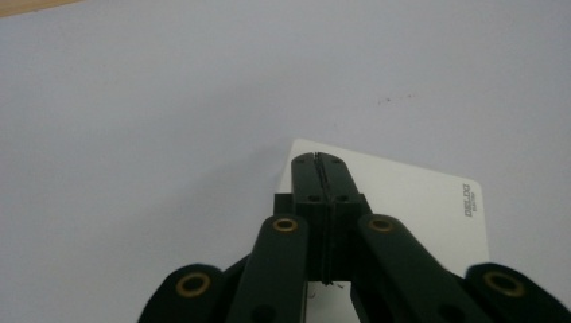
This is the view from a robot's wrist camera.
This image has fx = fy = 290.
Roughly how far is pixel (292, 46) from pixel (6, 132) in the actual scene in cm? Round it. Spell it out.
seventeen centimetres

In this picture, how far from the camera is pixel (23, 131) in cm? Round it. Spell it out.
sixteen centimetres

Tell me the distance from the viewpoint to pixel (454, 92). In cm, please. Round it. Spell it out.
nineteen centimetres

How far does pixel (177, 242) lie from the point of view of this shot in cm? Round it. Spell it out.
thirteen centimetres

